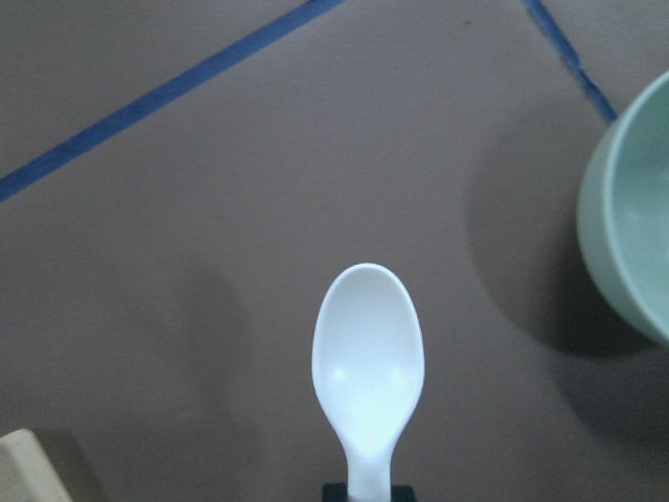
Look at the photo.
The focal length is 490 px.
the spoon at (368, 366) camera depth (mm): 148
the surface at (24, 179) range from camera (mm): 230
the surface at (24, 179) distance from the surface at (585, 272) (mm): 281
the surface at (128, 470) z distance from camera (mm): 215
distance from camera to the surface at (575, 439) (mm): 239
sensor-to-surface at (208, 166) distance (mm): 238
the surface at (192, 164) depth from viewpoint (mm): 238
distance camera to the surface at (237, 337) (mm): 229
